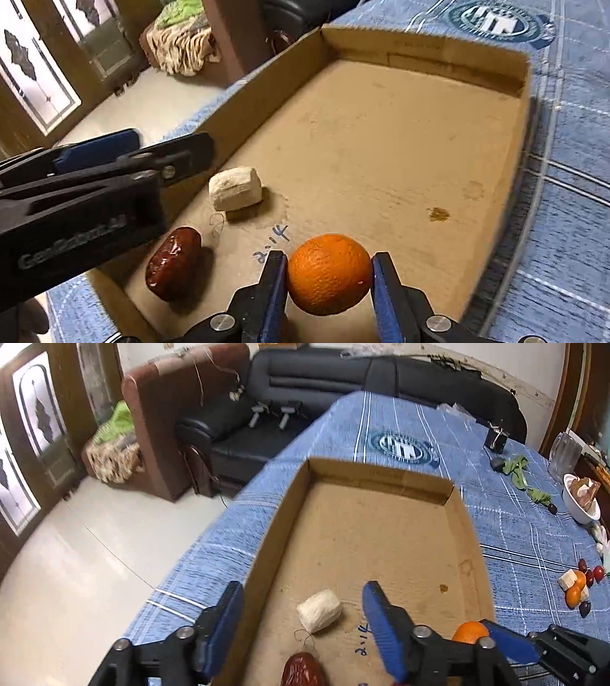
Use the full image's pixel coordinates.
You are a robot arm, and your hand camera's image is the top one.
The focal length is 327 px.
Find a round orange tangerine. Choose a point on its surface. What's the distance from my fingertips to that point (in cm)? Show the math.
Where the fingertips would meet: pixel (328, 265), depth ≈ 12.9 cm
Round orange tangerine: pixel (330, 272), depth ≈ 10.4 cm
Ahead = object depth - fingertip depth = 10.4 - 12.9 = -2.5 cm
Right of the fingertips ≈ 0.0 cm
Down from the fingertips ≈ -0.4 cm
Straight-line distance = √(ahead² + right² + down²) = √((-2.5)² + 0.0² + (-0.4)²) = 2.5 cm
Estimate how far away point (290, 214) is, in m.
0.20
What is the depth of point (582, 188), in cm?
16.5
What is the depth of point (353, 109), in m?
0.26
